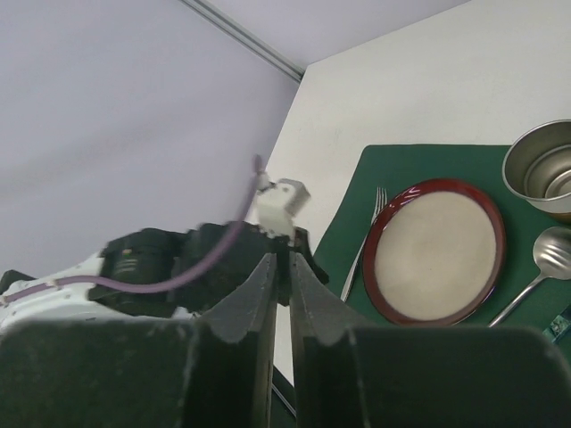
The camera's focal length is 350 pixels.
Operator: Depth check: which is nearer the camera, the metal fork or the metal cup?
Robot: the metal cup
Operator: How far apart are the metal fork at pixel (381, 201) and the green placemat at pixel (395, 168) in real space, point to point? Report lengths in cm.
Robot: 5.8 centimetres
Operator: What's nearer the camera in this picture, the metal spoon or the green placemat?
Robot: the metal spoon
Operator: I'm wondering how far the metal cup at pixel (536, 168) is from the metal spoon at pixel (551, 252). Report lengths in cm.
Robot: 8.4 centimetres
